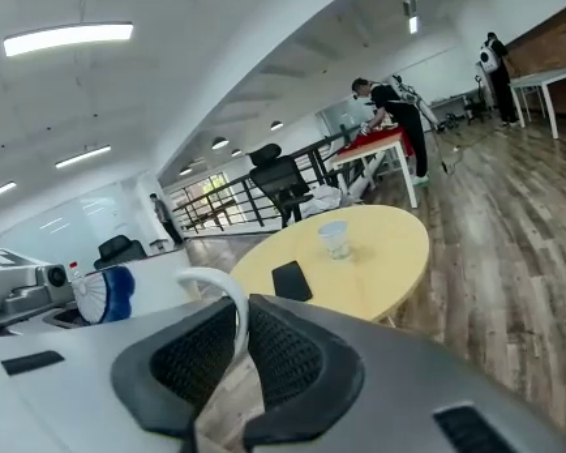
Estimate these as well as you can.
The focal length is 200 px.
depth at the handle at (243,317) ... 0.3 feet.
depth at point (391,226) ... 1.7 feet.
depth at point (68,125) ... 7.6 feet.
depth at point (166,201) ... 15.5 feet.
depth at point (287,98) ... 15.1 feet.
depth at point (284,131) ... 16.5 feet.
